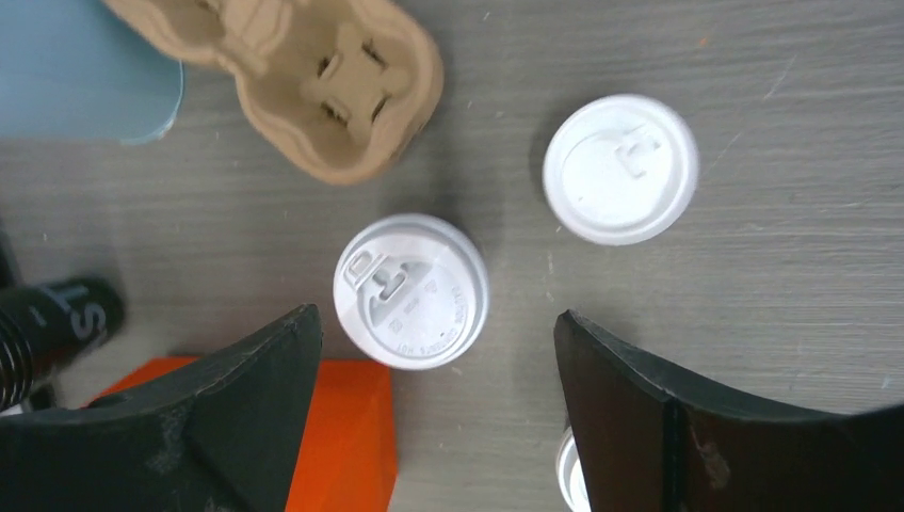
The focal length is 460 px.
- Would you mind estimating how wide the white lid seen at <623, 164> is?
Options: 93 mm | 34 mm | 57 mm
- 93 mm
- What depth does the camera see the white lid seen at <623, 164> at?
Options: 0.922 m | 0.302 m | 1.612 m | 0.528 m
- 0.302 m
